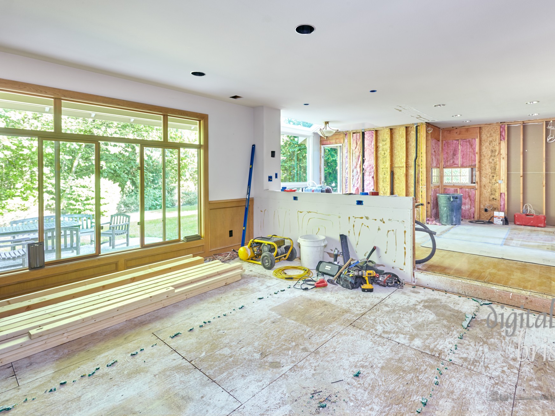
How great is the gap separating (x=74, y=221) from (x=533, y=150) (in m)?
10.1

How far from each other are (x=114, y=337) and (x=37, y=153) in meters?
2.59

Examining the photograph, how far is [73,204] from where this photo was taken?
4371 millimetres

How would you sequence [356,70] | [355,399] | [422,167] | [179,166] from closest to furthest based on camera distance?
[355,399] → [356,70] → [179,166] → [422,167]

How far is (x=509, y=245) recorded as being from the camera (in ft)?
18.4

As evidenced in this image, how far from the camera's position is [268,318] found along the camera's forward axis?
3349mm

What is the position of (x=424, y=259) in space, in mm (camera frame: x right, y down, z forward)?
(2248, 782, 4568)

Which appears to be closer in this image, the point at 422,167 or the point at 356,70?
the point at 356,70

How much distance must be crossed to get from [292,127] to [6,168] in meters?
6.91

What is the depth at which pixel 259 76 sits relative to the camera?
4.38 meters

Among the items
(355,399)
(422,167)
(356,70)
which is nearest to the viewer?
(355,399)

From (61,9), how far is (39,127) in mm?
1891

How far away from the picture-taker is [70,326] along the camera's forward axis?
304cm

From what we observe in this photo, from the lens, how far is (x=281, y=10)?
260 cm

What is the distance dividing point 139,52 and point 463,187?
8.72 meters

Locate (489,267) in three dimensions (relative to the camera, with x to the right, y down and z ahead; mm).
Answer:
(3130, 873, 4388)

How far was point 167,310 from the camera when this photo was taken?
12.1ft

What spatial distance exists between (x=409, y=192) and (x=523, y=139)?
3.09m

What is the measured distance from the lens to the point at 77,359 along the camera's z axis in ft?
8.94

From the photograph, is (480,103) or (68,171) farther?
(480,103)

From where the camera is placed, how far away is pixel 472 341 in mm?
2738

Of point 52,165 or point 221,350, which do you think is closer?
point 221,350

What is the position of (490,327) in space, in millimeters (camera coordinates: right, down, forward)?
(2142, 1194, 2980)
